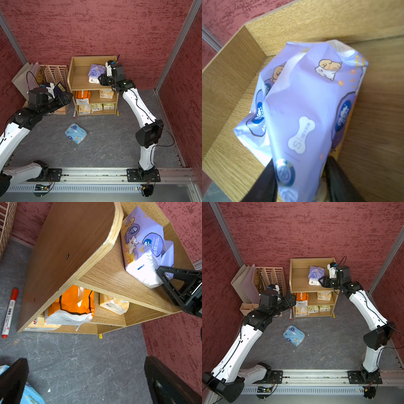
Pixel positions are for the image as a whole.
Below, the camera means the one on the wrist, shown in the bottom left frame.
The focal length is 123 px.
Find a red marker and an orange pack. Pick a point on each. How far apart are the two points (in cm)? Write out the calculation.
Red marker: pixel (9, 313), depth ~ 36.8 cm
Orange pack: pixel (74, 302), depth ~ 24.4 cm
Gap across the image ~ 20.9 cm
Depth gap = 36.8 - 24.4 = 12.4 cm
Total distance = sqrt(gap across the image**2 + depth gap**2) = sqrt(20.9**2 + 12.4**2) = 24.3 cm
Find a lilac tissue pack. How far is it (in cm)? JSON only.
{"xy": [142, 243], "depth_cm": 23.0}
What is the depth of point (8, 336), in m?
0.359
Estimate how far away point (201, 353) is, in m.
0.600
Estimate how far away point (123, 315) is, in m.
0.445
